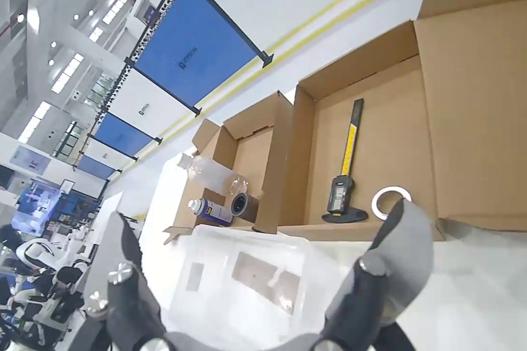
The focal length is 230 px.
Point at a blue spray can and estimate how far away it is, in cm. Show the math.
Location: (221, 215)
Edges: (189, 202), (232, 219)
Size in pixels = √((232 − 189)² + (219 − 202)²) = 46 px
True size ≈ 10.9 cm
Depth = focal length × true size / size in pixels = 230 × 10.9 / 46 = 54.5 cm
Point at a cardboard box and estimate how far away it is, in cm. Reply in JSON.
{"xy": [459, 87], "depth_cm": 25.3}
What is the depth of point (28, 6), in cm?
401.4
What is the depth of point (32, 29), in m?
4.447
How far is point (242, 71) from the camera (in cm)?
278.8
